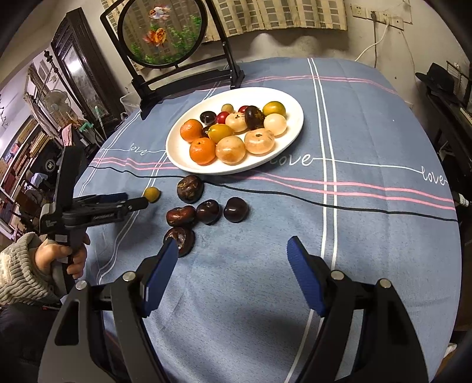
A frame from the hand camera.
Do you know how wide the dark purple fruit @ (236, 209) is?
=> 2.9cm
Looking at the picture, what's the actual width of the dark brown round fruit @ (191, 186)?
=> 4.2cm
Depth of the dark brown round fruit @ (191, 186) from the viewer?
=> 25.7cm
